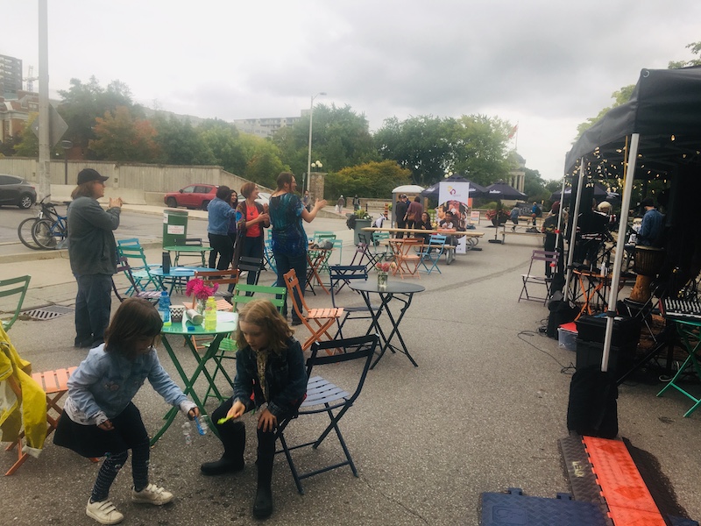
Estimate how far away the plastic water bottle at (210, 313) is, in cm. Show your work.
Opposite edges: (211, 296), (210, 330)
True span ≈ 24.9 cm
Apparent span = √((211 − 210)² + (330 − 296)²) = 34 px
Focal length ≈ 490 px
Depth = focal length × true span ÷ apparent span = 490 × 24.9 ÷ 34 = 358.9 cm
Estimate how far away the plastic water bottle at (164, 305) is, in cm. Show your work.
Opposite edges: (163, 290), (165, 324)
True span ≈ 26.5 cm
Apparent span = √((165 − 163)² + (324 − 290)²) = 34 px
Depth = focal length × true span ÷ apparent span = 490 × 26.5 ÷ 34 = 381.9 cm
